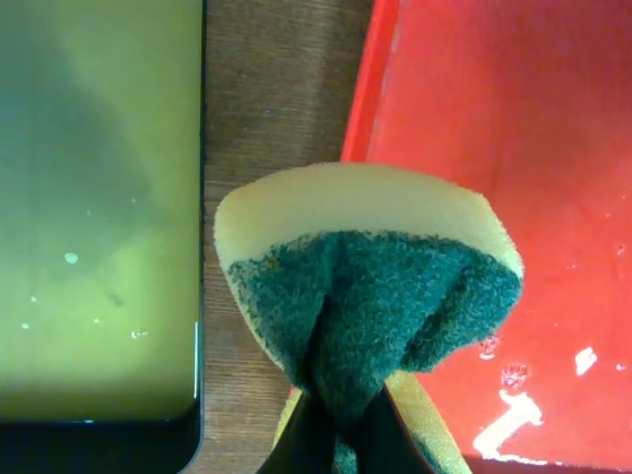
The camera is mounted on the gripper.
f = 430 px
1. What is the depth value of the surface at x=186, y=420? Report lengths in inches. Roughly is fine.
8
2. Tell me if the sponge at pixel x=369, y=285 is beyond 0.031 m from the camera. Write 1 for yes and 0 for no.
1
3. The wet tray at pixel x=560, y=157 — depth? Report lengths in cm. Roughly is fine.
21
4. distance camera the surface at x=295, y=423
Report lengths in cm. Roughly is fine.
7
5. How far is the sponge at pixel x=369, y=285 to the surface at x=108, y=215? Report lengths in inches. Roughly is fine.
7
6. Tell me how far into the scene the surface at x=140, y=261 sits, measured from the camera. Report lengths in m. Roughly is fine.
0.20
